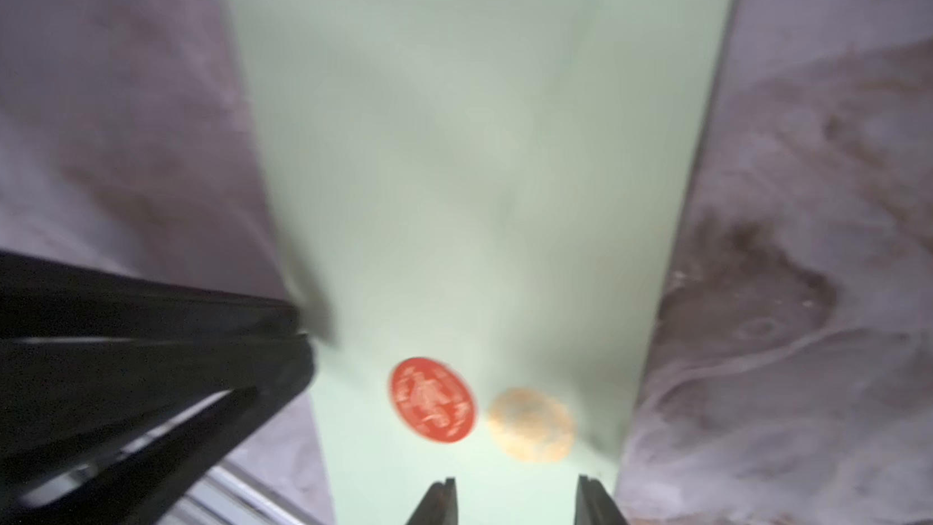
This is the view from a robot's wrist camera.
To point the jaws dead-on at the light green envelope @ <477, 95>, how much should they move horizontally and vertically in the end effector's frame?
(A) left by 1 cm and down by 9 cm
(B) left by 1 cm and up by 9 cm
B
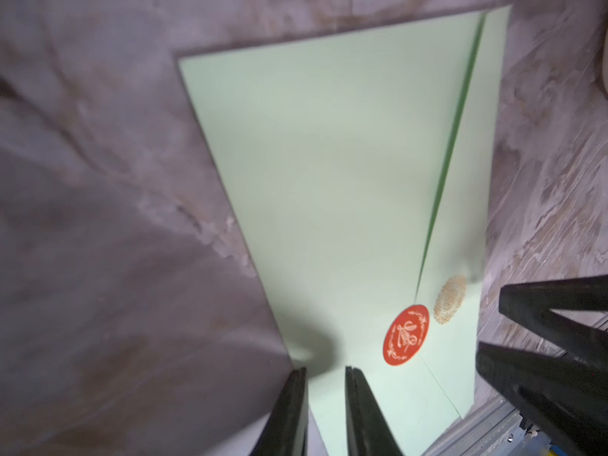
To point the jaws dead-on at the light green envelope @ <328, 116>, how much should they move horizontally and vertically in the end effector's frame?
(A) right by 0 cm and down by 8 cm
(B) right by 0 cm and up by 8 cm
B
